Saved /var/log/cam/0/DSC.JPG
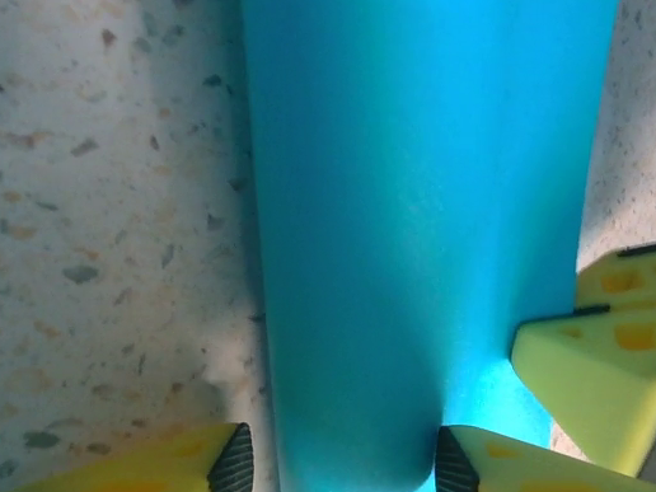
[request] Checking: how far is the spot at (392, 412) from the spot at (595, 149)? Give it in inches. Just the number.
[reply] 5
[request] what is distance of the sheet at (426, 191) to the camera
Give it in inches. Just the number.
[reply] 3
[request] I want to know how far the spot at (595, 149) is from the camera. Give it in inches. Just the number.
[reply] 6
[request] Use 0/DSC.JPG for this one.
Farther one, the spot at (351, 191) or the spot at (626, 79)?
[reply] spot at (626, 79)
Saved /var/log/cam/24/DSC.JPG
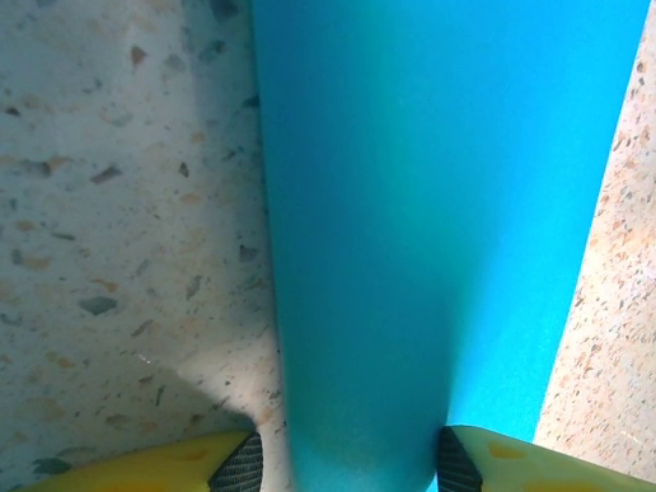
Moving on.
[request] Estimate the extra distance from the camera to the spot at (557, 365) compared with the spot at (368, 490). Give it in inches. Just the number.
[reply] 2
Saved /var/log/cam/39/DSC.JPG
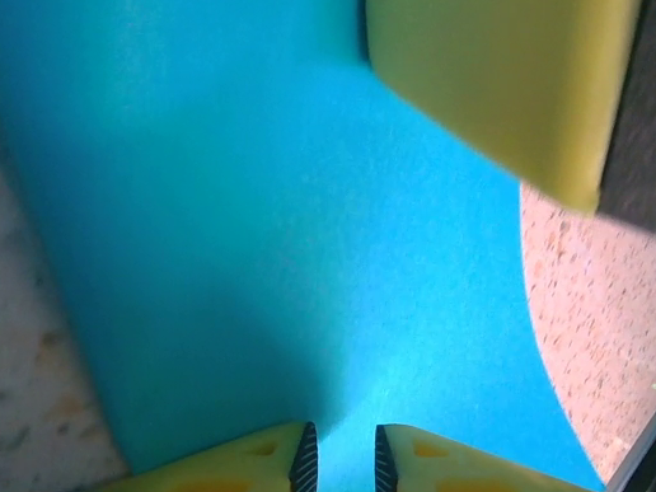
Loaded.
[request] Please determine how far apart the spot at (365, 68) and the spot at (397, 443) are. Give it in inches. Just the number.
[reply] 2
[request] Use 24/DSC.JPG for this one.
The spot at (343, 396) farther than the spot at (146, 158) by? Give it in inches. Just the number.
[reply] 1
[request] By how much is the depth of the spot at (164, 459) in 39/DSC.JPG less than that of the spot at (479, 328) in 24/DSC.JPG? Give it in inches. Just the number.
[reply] 1
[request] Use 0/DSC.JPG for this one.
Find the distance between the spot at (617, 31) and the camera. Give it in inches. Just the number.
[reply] 6
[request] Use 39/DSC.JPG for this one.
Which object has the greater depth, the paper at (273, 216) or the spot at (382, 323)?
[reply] spot at (382, 323)
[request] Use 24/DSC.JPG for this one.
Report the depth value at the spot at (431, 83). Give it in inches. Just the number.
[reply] 3
